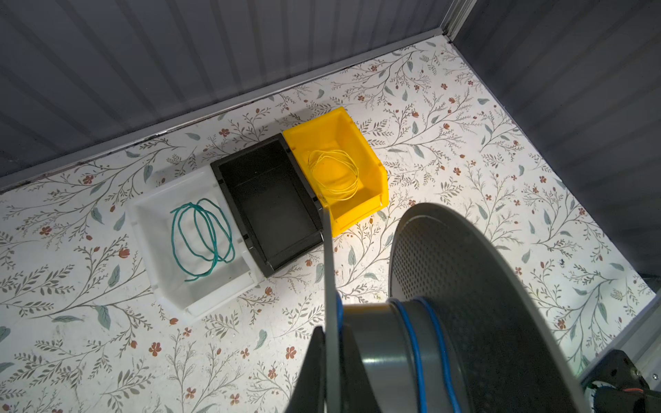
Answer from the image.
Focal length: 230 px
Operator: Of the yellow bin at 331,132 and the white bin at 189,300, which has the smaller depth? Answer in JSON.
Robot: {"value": "white bin"}
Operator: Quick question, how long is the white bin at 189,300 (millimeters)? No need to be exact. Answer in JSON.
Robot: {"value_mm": 185}
